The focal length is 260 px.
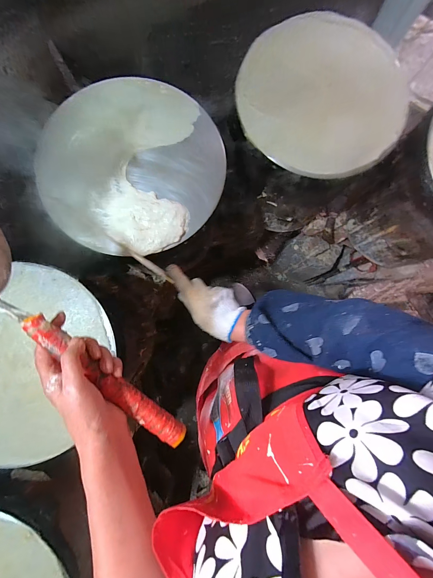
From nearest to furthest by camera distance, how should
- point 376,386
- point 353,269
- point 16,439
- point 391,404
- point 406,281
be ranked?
point 391,404 < point 376,386 < point 16,439 < point 353,269 < point 406,281

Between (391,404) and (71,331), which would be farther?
(71,331)

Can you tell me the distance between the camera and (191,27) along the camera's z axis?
71.9 cm

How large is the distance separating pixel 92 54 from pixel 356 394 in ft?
3.032

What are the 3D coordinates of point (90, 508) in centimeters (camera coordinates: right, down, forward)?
(-12.9, 22.6, 26.9)

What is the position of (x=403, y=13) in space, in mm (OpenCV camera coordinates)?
(697, -1026, 936)

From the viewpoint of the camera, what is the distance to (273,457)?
0.220 meters

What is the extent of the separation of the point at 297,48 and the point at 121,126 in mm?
432

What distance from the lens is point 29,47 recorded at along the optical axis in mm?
561

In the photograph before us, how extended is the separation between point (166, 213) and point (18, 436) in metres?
0.524

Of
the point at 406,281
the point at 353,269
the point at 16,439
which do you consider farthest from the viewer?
the point at 406,281

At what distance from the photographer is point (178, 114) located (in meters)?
0.561

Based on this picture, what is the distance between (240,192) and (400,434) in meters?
0.783

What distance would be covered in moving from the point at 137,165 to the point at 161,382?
1053 millimetres

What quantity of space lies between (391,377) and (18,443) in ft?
2.149

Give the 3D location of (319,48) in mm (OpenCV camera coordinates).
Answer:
(234, -544, 575)

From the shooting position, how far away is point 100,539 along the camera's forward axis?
0.267m

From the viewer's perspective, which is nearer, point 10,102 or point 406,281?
point 10,102

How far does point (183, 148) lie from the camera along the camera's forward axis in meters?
0.553

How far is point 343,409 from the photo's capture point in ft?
0.695

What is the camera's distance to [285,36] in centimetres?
57.6

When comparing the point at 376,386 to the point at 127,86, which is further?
the point at 127,86

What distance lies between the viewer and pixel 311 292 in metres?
1.398
